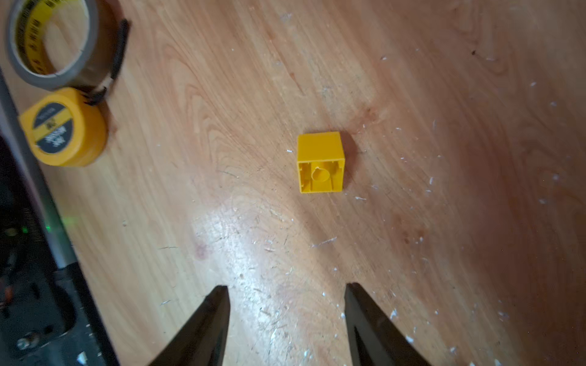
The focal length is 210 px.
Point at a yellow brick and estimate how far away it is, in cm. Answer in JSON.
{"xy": [320, 162], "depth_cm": 13.7}
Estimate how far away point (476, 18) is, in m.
0.153
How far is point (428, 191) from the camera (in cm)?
15.6
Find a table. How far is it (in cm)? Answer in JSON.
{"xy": [444, 222], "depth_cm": 15.4}
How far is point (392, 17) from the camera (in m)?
0.162
